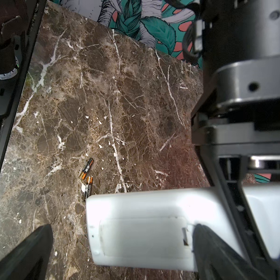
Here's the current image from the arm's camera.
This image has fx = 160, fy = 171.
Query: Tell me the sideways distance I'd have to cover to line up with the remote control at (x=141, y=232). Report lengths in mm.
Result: 15 mm to the right
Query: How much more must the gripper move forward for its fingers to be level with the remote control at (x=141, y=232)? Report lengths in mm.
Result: 7 mm
